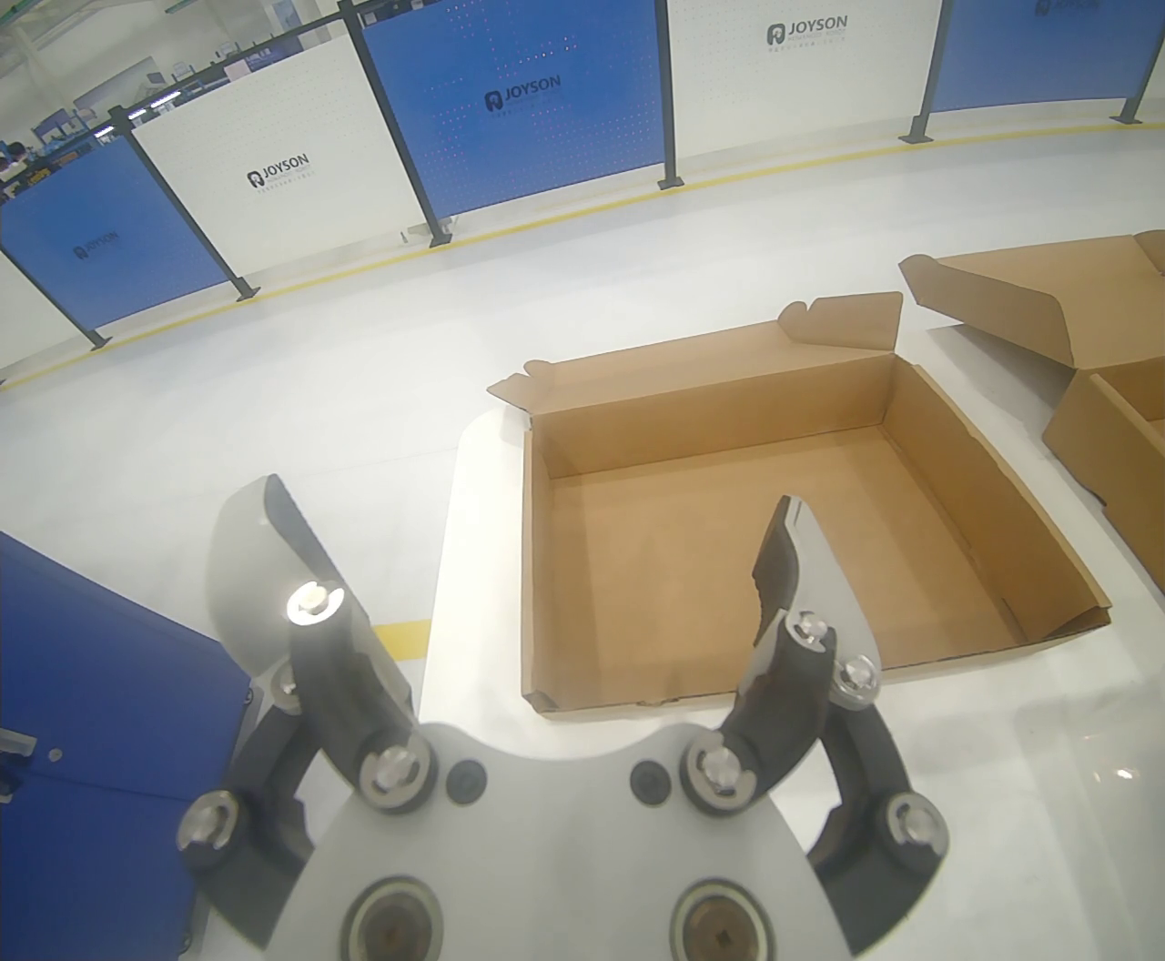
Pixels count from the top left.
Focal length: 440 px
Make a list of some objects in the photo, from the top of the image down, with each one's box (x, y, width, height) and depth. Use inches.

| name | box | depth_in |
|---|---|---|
| blue partition panel | [365, 0, 299, 217] | 92.3 |
| white partition panel | [669, 0, 271, 157] | 88.9 |
| white partition panel | [137, 36, 286, 239] | 98.4 |
| open cardboard box | [490, 293, 618, 419] | 15.5 |

